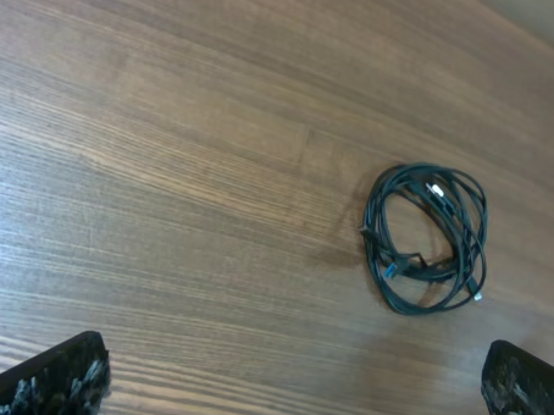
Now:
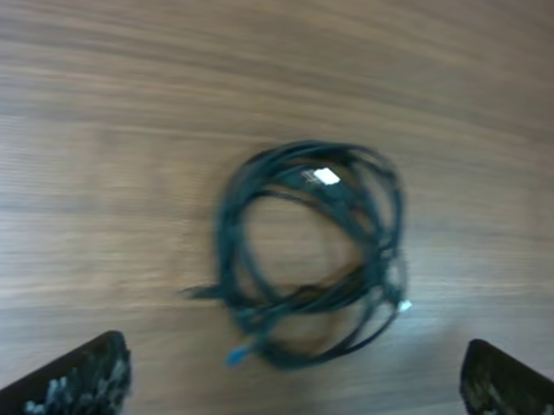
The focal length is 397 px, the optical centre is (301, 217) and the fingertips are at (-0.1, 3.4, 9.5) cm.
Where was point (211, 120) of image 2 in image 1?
[369, 139]
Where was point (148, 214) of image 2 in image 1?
[328, 186]
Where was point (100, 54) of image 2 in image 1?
[314, 87]
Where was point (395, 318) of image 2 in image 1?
[471, 303]
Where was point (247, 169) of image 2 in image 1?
[388, 173]
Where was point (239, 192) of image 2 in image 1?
[383, 186]
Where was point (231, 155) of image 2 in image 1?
[378, 164]
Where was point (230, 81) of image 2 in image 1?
[382, 118]
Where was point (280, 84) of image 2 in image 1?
[411, 127]
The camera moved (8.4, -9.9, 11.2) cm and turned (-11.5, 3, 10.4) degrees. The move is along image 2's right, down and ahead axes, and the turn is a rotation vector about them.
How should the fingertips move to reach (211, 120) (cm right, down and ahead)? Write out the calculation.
Same point in image 1: (369, 139)
Lens distortion: small
Without the rotation = (369, 139) rotated by (11.5, -3, -10.4) degrees = (328, 43)
Shift in x = 328 - 211 = 117 px
Pixels from centre = 328 - 301 = 27 px
Depth = (focal length · move right - pixels from centre · move ahead) / shift = (397 · 8.4 - 27 · 11.2) / 117 = (3334.8 - 302.4) / 117 = 3032.4 / 117 = 25.9 cm
Right of the camera = (x - centre x) · depth / focal length = (211 - 301) · 25.9 / 397 = -5.9 cm
Down from the camera = (y - centre y) · depth / focal length = (120 - 217) · 25.9 / 397 = -6.3 cm
From the fingertips = (right, down, depth) - fingertips = (-5.9, -6.3, 25.9) - (-0.1, 3.4, 9.5) = (-5.8, -9.7, 16.4) cm
Would closing now pinch that exact spot? no
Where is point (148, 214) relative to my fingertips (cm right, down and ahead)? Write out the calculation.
Same point in image 1: (328, 186)
Lens distortion: small
Without the rotation = (328, 186) rotated by (11.5, -3, -10.4) degrees = (294, 101)
Shift in x = 294 - 148 = 146 px
Pixels from centre = 294 - 301 = -7 px
Depth = (focal length · move right - pixels from centre · move ahead) / shift = (397 · 8.4 - (-7) · 11.2) / 146 = (3334.8 - (-78.4)) / 146 = 3413.2 / 146 = 23.4 cm
Right of the camera = (x - centre x) · depth / focal length = (148 - 301) · 23.4 / 397 = -9.0 cm
Down from the camera = (y - centre y) · depth / focal length = (214 - 217) · 23.4 / 397 = -0.2 cm
From the fingertips = (right, down, depth) - fingertips = (-9.0, -0.2, 23.4) - (-0.1, 3.4, 9.5) = (-8.9, -3.6, 13.9) cm
Would closing now pinch that exact spot? no
